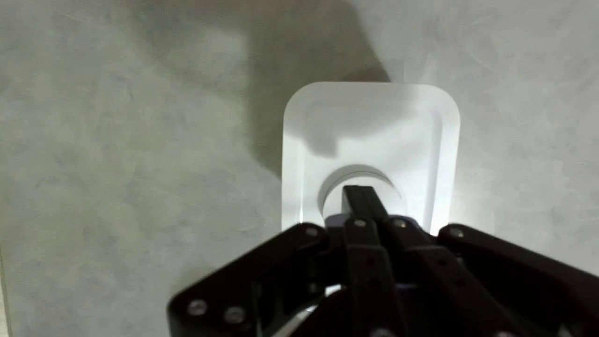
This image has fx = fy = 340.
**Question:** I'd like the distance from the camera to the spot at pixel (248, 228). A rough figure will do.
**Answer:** 0.42 m

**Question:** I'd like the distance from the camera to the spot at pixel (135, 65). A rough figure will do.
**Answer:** 0.39 m

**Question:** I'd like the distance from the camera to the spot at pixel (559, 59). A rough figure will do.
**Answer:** 0.33 m

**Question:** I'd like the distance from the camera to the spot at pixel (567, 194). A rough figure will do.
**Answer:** 0.36 m

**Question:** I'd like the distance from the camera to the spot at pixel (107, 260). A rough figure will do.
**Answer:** 0.46 m

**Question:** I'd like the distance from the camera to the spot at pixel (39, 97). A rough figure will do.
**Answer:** 0.42 m

